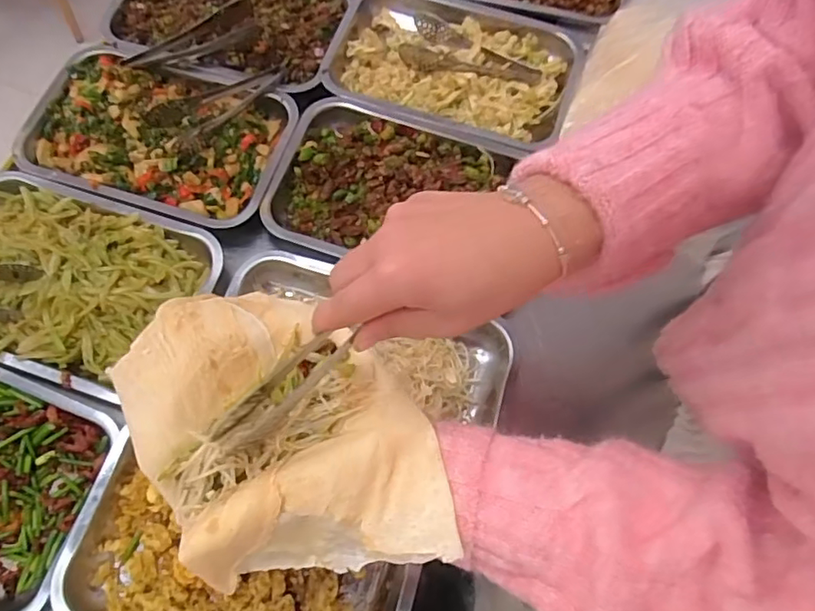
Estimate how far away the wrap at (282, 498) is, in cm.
38.4
